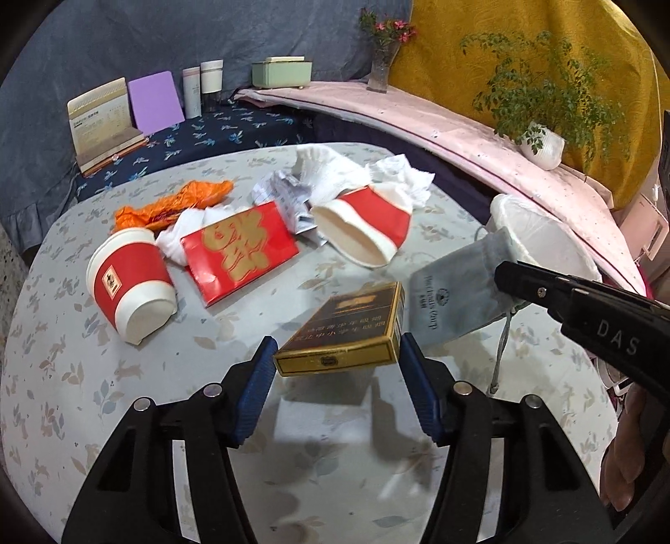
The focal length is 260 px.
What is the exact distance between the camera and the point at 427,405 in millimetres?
72

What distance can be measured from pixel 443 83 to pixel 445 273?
45.73 inches

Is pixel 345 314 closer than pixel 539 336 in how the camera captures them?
Yes

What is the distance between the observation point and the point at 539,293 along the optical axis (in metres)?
0.10

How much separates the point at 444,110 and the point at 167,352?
118.9cm

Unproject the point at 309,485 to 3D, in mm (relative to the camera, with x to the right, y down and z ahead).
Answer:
(-15, 124, 110)

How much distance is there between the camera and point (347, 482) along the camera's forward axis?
113 millimetres

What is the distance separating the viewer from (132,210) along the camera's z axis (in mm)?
213

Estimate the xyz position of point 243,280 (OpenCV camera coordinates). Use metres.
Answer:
(-0.069, 0.007, 0.185)

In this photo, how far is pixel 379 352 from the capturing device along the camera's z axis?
0.10 metres

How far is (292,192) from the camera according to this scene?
0.773ft

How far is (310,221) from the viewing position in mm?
229

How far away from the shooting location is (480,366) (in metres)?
0.17

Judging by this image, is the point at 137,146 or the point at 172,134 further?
the point at 172,134

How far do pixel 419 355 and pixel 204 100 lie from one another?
1.00 metres

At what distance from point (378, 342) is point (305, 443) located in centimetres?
8.8

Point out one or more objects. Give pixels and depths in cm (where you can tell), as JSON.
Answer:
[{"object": "pink shelf", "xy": [419, 113], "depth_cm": 67.4}, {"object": "table", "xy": [321, 439], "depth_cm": 13.1}, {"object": "potted plant", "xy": [540, 138]}, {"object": "red envelope", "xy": [239, 251], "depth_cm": 18.6}, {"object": "calendar", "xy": [105, 121]}, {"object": "grey leaf-print cloth", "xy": [84, 377]}]
